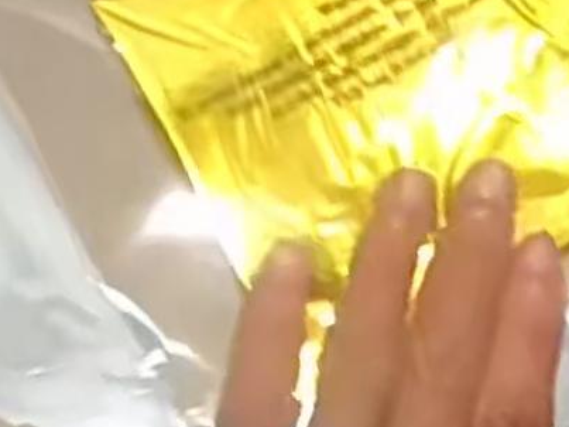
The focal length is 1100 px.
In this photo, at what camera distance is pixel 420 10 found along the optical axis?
0.987ft

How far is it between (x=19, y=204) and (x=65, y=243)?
0.017 meters

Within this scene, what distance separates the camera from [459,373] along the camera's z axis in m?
0.268

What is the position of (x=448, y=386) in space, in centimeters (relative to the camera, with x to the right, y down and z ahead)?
(4.0, 4.1, 26.7)

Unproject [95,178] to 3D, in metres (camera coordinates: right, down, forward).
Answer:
(-0.050, -0.009, 0.297)

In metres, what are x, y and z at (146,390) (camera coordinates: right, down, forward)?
(-0.034, 0.044, 0.286)

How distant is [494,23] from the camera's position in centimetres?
29.9

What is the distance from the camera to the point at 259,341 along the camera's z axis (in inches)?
10.93

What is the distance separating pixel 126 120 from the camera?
11.79 inches

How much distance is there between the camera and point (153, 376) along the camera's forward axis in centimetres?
28.6

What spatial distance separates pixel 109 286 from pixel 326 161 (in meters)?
0.065

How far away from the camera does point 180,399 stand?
0.284 metres

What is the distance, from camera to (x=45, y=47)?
30.2cm

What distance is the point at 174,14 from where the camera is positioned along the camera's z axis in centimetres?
30.2
